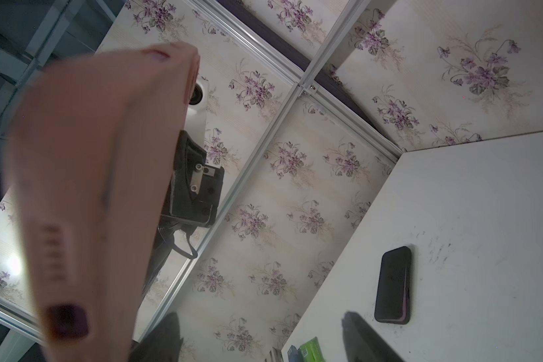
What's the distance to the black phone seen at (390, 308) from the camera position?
I'd estimate 0.434m.
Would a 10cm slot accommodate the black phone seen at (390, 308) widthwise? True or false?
True.
